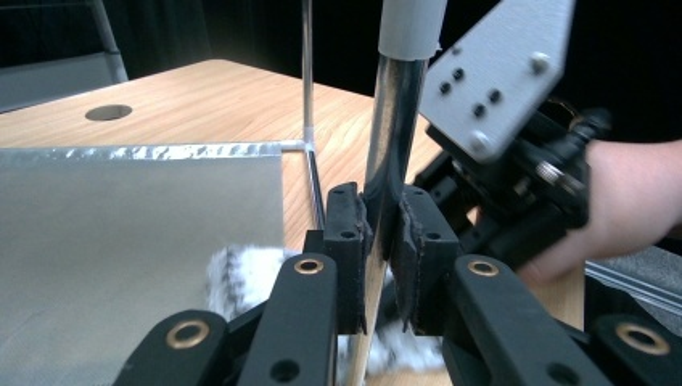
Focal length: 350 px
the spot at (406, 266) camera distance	3 in.
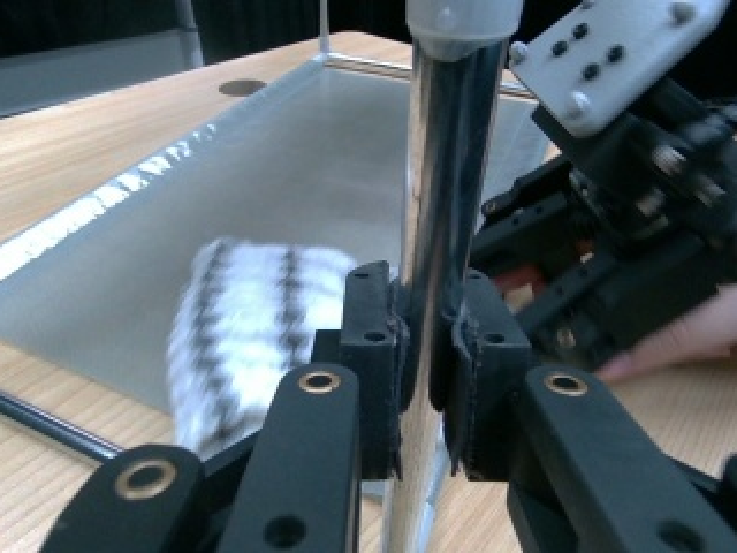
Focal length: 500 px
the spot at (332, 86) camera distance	21 in.
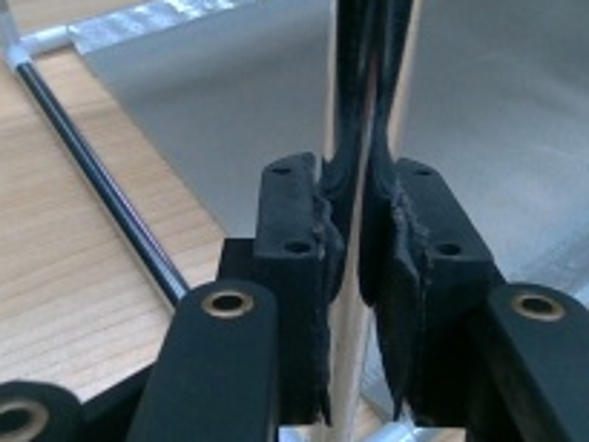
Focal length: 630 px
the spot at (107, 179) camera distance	10 in.
